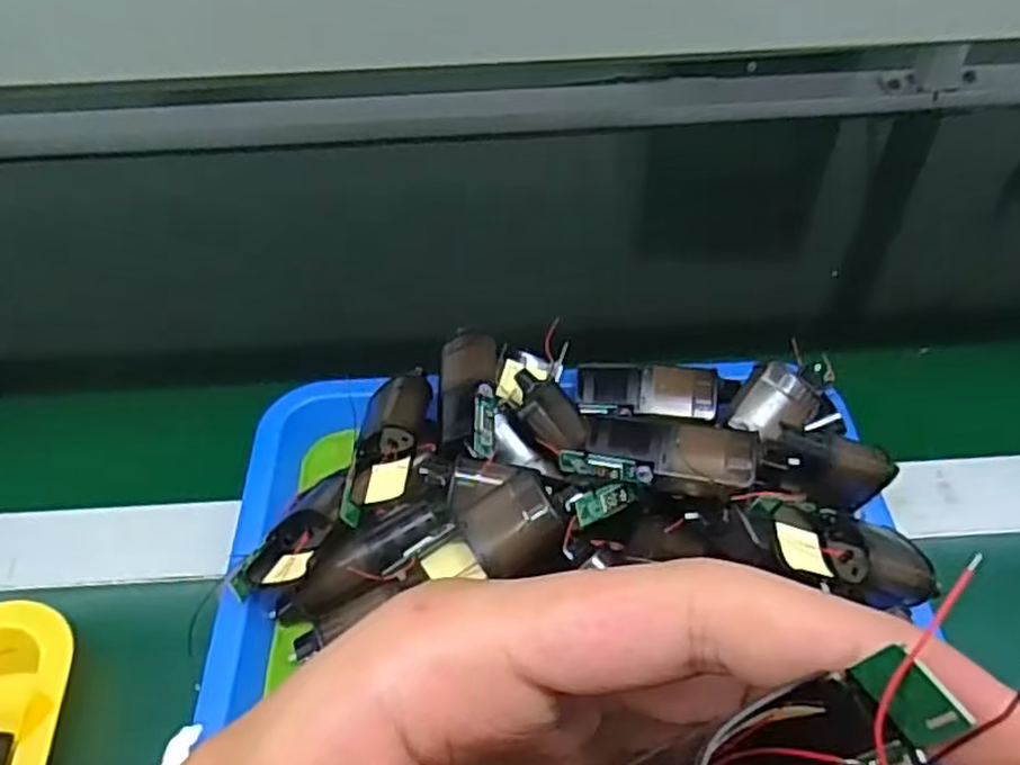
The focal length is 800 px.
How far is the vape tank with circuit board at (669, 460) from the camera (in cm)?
36.5
